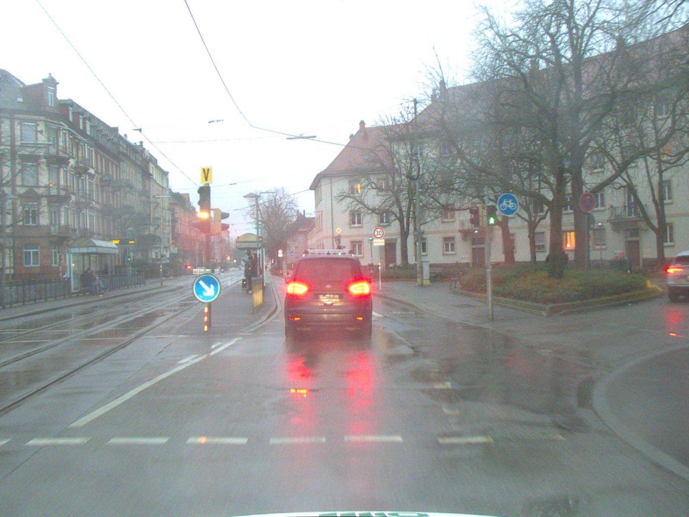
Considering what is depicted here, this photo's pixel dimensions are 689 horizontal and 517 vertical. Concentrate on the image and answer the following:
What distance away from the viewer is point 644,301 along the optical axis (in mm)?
22286

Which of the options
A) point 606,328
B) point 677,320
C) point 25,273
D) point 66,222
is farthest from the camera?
point 66,222

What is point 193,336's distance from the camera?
51.5ft

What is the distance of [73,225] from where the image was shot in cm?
7303

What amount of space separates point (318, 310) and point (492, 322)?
732 cm

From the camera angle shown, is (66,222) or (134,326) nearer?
(134,326)

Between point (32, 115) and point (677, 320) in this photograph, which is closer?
point (677, 320)

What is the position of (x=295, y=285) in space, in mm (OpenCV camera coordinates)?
(-974, 519, 13763)

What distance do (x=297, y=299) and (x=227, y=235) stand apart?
134 inches

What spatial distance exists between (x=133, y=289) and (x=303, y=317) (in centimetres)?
446

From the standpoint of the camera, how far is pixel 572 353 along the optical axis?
11.4 meters

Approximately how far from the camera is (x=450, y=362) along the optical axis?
10.5 metres

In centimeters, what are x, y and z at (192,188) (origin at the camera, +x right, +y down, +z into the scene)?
(-370, -161, 1685)

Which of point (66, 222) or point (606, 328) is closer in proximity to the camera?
point (606, 328)

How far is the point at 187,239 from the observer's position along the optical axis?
52.2 ft

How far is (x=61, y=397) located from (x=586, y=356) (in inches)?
304

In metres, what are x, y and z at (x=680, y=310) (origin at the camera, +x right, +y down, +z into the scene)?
(8.62, 1.28, 17.92)

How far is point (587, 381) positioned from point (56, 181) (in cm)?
6758

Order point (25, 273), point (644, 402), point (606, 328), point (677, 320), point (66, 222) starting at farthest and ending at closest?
1. point (66, 222)
2. point (25, 273)
3. point (677, 320)
4. point (606, 328)
5. point (644, 402)

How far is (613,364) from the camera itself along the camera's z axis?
33.2ft

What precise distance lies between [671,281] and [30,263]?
5947cm

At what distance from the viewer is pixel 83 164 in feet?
252

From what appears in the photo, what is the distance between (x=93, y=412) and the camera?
7141 millimetres
